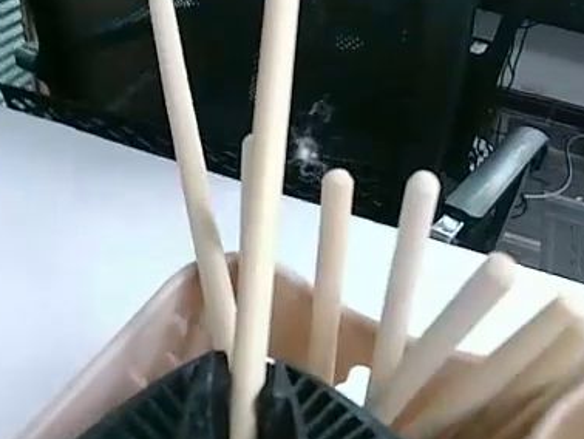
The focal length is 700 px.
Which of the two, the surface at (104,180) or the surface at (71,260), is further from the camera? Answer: the surface at (104,180)
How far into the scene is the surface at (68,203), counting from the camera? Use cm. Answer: around 40.2 centimetres
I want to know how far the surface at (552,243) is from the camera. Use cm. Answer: around 152.0 centimetres
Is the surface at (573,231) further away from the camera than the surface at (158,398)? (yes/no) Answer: yes
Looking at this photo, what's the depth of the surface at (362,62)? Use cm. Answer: around 62.8 centimetres
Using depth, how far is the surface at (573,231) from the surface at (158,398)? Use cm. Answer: around 158.1 centimetres
